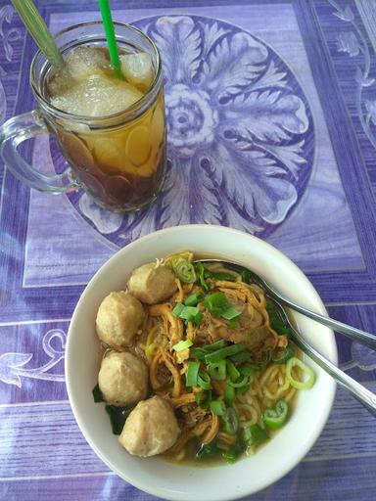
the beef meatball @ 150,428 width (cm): 3.6
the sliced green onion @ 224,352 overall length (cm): 2.6
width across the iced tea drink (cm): 7.3
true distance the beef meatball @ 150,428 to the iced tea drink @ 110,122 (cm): 18.6
